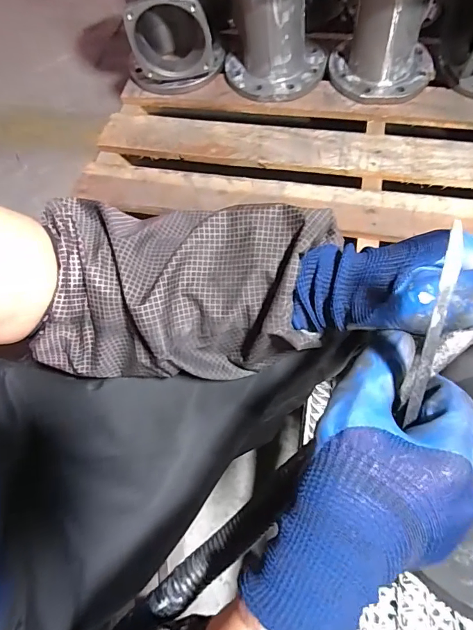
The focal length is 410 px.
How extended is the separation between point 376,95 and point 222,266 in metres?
0.726

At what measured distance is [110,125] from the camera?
0.870 meters

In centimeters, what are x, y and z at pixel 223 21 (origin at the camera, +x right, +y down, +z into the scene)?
(-2.8, -72.1, 96.9)

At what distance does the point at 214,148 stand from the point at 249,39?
230 millimetres

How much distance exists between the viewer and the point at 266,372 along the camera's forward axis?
334 millimetres

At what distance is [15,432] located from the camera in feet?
1.165

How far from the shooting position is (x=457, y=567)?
1.079 feet

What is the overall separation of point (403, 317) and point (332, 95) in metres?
0.774

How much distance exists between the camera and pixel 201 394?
0.338 m

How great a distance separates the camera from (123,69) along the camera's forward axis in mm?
1121

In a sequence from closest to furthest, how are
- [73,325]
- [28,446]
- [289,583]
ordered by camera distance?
[289,583] < [73,325] < [28,446]

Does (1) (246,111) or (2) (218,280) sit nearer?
(2) (218,280)

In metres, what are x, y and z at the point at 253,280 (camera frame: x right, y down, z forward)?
(0.012, -0.023, 0.263)

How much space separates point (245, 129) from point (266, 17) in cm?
20.1

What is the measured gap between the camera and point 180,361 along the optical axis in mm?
280

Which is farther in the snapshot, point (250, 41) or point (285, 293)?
point (250, 41)

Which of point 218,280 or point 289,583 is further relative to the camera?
point 218,280

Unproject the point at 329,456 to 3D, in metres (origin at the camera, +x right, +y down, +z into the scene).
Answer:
(0.046, 0.068, 0.201)

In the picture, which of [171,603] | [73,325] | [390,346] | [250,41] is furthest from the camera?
[250,41]

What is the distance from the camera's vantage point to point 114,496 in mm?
369

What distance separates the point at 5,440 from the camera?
1.159ft

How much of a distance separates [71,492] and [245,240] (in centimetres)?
24.8

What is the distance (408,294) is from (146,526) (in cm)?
31.3
